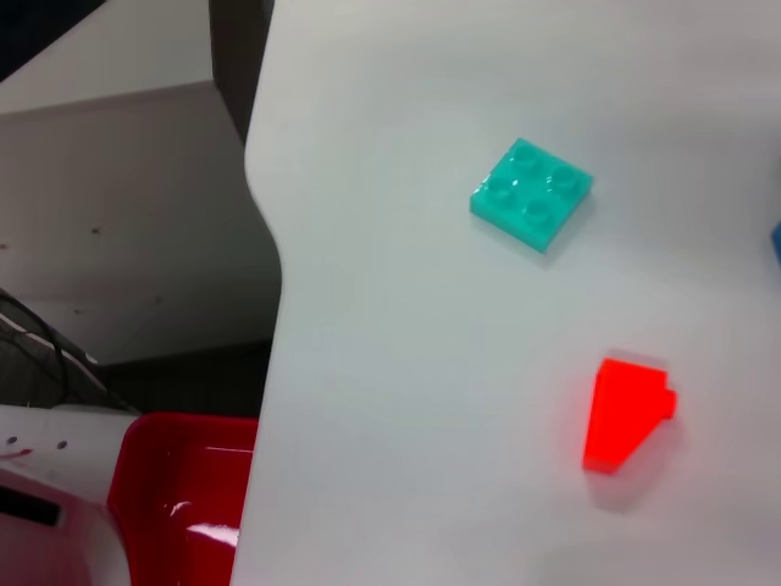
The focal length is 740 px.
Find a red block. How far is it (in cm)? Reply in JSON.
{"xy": [626, 415], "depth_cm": 21.7}
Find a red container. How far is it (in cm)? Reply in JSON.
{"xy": [184, 487], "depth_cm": 72.4}
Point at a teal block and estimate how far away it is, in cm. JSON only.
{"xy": [531, 192], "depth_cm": 25.5}
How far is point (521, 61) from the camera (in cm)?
29.1
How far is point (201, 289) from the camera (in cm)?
85.6
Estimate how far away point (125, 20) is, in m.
0.605
